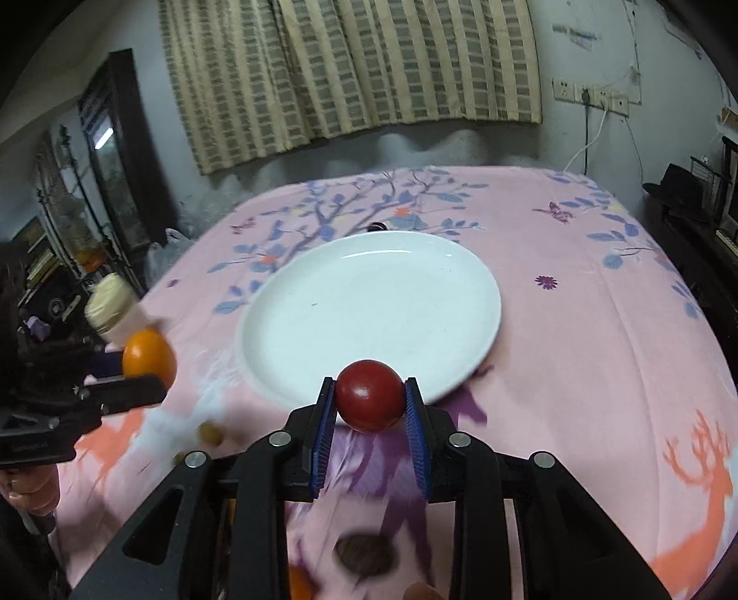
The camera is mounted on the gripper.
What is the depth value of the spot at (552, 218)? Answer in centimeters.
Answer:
36.0 centimeters.
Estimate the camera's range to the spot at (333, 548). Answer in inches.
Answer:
5.5 inches.
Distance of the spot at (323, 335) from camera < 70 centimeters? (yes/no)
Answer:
Yes.
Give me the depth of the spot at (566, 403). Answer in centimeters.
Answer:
17.3 centimeters.
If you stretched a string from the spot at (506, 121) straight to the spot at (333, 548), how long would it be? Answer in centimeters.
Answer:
113.1 centimeters.
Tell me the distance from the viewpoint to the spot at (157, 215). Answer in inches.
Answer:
46.5 inches.
